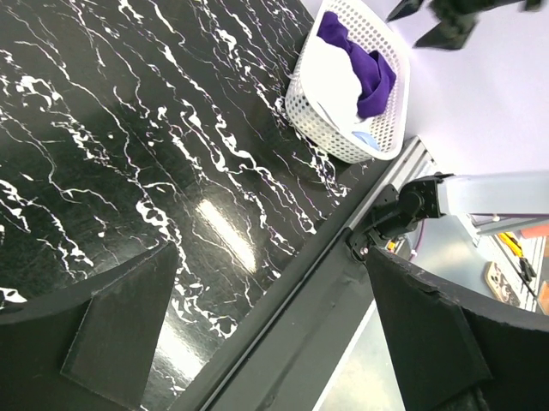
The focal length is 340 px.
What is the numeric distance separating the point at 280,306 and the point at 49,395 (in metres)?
0.43

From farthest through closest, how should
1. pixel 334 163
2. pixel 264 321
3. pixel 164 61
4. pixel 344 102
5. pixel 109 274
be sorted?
pixel 334 163 > pixel 344 102 > pixel 164 61 > pixel 264 321 > pixel 109 274

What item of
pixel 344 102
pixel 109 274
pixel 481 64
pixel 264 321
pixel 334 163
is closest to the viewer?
pixel 109 274

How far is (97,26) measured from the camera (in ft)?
1.47

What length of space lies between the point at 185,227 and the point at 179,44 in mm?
292

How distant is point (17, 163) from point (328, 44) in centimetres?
54.1

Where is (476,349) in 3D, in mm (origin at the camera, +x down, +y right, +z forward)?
(29, 42, 69)

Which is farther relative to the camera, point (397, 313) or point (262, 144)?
point (262, 144)

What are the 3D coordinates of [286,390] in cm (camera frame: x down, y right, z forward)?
(24.4, 1.5, 44.4)

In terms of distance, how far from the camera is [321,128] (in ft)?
1.83

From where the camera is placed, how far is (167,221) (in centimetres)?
42.6

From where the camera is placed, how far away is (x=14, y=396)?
0.06m

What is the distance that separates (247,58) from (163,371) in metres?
0.50

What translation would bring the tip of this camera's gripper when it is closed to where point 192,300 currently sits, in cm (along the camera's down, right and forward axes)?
(9.5, -10.1, 26.5)

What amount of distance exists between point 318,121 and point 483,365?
0.51 metres

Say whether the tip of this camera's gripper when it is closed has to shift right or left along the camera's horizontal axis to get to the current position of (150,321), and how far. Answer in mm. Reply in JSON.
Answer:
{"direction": "left", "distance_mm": 43}

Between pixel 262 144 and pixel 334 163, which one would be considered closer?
pixel 262 144

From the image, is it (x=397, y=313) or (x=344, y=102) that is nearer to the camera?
(x=397, y=313)

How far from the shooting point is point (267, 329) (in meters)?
0.46

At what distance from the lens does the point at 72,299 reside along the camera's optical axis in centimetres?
8.0

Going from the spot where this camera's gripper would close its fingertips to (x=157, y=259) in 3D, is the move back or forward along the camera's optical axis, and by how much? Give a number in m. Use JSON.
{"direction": "back", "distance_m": 0.025}

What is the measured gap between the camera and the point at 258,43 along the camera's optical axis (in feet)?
2.02

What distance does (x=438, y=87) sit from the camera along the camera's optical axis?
0.75 metres

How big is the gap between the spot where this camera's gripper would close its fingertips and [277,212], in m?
0.38

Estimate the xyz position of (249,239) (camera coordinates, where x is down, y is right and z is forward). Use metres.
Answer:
(0.044, -0.038, 0.484)

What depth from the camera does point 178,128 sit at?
473 millimetres
